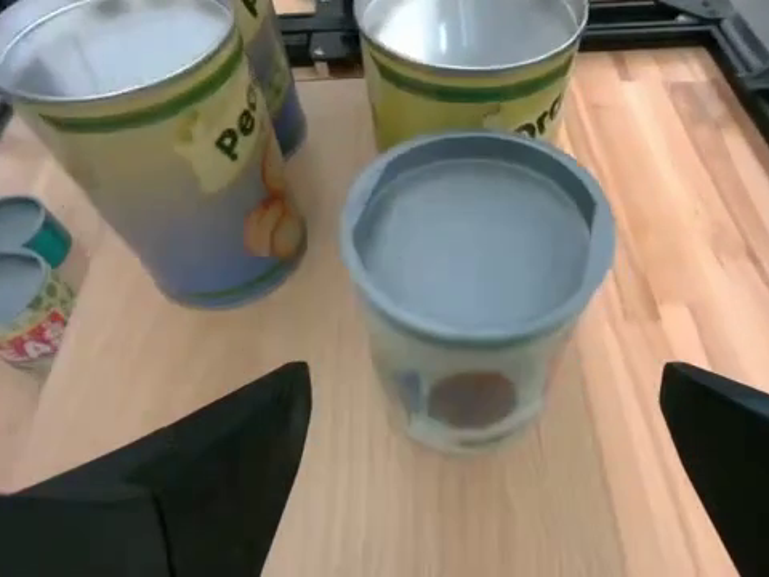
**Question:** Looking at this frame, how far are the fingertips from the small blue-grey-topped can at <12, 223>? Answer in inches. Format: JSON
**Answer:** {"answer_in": 17.7}

